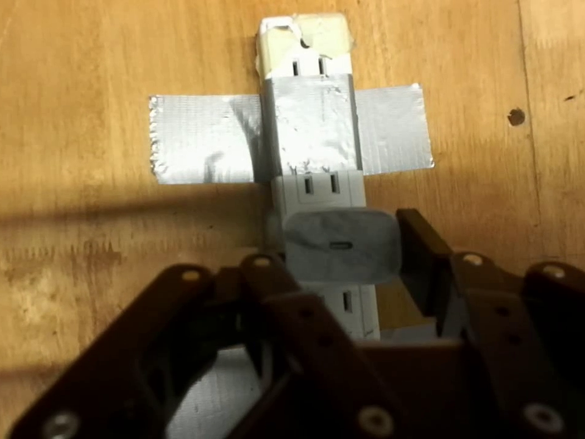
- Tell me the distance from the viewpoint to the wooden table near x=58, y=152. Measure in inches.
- I'd estimate 8.9 in.
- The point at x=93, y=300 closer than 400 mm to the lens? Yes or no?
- yes
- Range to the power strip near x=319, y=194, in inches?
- Looks like 8.5 in.
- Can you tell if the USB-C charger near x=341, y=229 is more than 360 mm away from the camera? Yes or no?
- no
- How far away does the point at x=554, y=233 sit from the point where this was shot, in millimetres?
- It's about 261 mm away.
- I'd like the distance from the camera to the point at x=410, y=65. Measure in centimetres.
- 25.4 cm or so.
